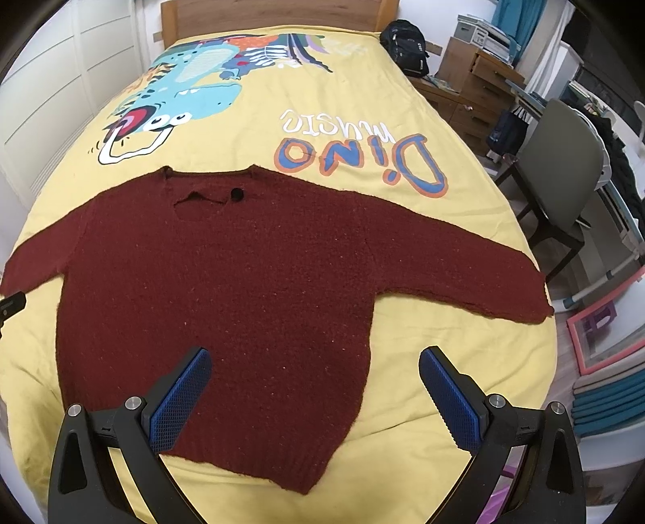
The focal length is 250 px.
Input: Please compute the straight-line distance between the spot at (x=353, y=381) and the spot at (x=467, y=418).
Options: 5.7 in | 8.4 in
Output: 8.4 in
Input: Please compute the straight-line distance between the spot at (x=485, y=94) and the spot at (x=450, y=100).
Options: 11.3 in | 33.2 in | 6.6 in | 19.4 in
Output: 11.3 in
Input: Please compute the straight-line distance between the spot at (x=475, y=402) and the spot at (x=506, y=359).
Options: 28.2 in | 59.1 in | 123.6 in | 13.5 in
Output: 13.5 in
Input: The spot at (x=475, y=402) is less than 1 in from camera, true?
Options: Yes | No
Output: No
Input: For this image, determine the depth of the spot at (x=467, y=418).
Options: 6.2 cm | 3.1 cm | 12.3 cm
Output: 6.2 cm
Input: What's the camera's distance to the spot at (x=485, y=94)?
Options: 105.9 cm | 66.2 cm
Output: 105.9 cm
